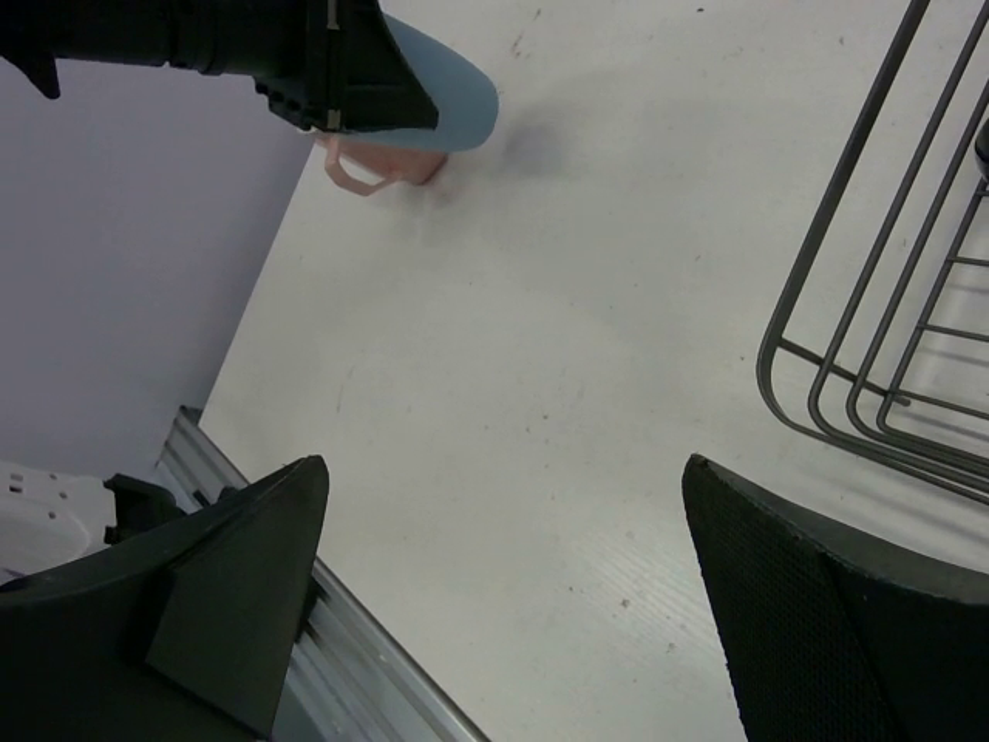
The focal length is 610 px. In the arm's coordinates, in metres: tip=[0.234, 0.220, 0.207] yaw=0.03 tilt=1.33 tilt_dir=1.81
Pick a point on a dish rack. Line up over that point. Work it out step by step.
Dish rack: pixel (890, 390)
Where the gripper would land: (769, 533)
Error right in the image ~ 0.063 m
Error up in the image ~ 0.056 m
Image right, in the arm's axes = (cos(yaw), sin(yaw)) = (cos(0.03), sin(0.03)) = (1.000, 0.030)
Image up, in the arm's axes = (-sin(yaw), cos(yaw)) = (-0.030, 1.000)
Move = error right * image right + error up * image up = 0.063 * (1.000, 0.030) + 0.056 * (-0.030, 1.000) = (0.061, 0.058) m
New position = tip + move = (0.234, 0.220) + (0.061, 0.058) = (0.295, 0.278) m
Distance to move = sqrt(0.061**2 + 0.058**2) = 0.084 m
Lined up before the move (within 0.02 m)? 0.084 >= 0.02, so no
